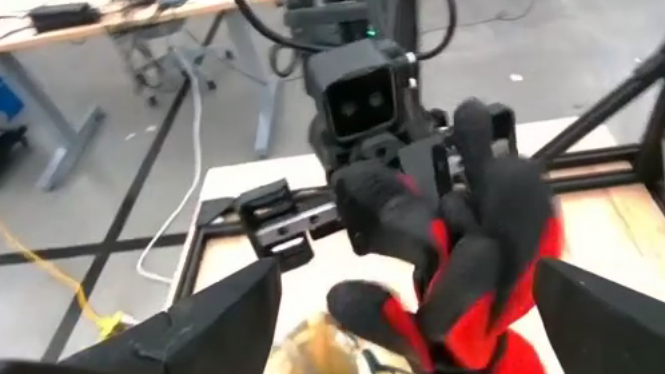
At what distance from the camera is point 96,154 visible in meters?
2.639

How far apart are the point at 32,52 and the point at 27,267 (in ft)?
8.164

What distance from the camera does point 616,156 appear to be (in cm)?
66.8

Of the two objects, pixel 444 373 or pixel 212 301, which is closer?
pixel 212 301

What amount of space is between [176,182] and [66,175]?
729mm

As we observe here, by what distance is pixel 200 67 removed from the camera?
10.222 ft

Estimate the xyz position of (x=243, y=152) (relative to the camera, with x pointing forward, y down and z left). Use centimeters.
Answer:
(236.2, -17.8, 46.5)

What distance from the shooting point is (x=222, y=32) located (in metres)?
3.381

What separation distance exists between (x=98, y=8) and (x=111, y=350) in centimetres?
218.6

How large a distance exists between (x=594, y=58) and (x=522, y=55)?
397mm

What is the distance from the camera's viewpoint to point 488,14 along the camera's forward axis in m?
2.981

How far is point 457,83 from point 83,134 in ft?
7.411

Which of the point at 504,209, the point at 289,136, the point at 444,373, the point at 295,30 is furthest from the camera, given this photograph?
the point at 289,136

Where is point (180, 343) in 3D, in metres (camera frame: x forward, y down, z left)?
(0.066, 0.024, 0.023)

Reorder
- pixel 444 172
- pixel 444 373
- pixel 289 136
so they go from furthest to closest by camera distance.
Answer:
pixel 289 136 > pixel 444 172 > pixel 444 373

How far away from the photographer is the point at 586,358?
3.13 inches

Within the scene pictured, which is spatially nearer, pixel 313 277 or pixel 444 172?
pixel 444 172

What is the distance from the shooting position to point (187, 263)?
71.3cm

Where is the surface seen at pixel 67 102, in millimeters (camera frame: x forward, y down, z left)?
(3142, -576, 1802)

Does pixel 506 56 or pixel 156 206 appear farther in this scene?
pixel 506 56

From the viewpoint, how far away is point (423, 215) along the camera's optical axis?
193 millimetres

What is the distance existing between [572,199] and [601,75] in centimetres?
203.5

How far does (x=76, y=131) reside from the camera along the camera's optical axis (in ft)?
8.967
